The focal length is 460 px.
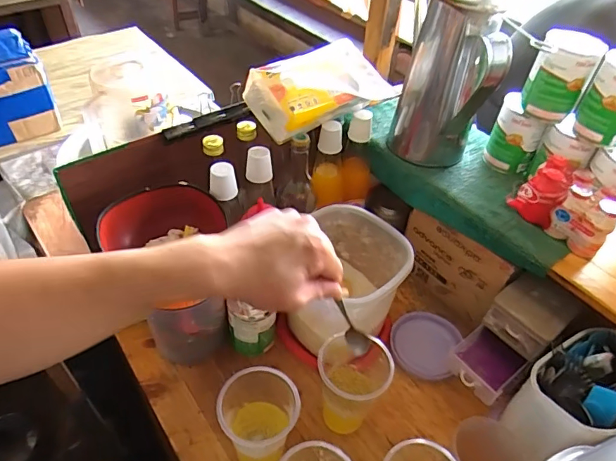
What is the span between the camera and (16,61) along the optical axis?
1.170 meters

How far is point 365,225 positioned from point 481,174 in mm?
211

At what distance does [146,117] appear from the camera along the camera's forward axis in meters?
0.806

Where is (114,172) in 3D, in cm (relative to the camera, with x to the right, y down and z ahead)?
(-27.9, -8.3, 66.0)

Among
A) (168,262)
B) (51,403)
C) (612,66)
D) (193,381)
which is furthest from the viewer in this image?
(51,403)

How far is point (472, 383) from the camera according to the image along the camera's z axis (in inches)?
25.61

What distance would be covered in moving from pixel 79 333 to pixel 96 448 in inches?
42.29

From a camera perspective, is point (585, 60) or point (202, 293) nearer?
point (202, 293)

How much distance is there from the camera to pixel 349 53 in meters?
0.715

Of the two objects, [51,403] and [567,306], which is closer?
[567,306]

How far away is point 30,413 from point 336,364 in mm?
1058

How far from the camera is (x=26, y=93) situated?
119.4 cm

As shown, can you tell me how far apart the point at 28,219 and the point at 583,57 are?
1.151 meters

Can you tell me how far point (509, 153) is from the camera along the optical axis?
729mm

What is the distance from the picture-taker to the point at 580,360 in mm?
582

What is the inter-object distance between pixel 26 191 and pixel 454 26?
3.433 feet

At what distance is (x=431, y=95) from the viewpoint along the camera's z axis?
707 millimetres

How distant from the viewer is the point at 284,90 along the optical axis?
0.625 metres

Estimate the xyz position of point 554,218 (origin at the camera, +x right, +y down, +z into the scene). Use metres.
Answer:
(0.333, -0.016, 0.626)

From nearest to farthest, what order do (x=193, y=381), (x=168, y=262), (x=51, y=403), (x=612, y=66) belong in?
(x=168, y=262)
(x=612, y=66)
(x=193, y=381)
(x=51, y=403)

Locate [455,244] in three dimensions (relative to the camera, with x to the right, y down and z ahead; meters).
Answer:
(0.229, 0.022, 0.717)

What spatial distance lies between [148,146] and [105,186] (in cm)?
8.4

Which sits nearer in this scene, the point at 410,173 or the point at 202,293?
the point at 202,293
